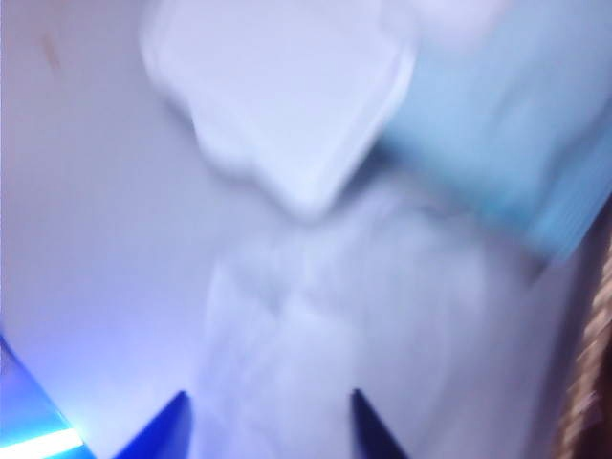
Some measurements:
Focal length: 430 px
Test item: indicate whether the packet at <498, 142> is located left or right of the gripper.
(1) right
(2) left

1

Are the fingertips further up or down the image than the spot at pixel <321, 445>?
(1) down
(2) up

2

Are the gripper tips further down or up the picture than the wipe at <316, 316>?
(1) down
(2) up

1

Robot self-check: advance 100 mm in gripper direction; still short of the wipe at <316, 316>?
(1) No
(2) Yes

1

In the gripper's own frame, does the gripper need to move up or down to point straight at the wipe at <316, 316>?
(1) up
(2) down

2

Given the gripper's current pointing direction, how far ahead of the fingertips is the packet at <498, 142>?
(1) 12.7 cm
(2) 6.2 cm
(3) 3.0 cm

2

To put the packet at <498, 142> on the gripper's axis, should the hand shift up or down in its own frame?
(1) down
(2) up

2

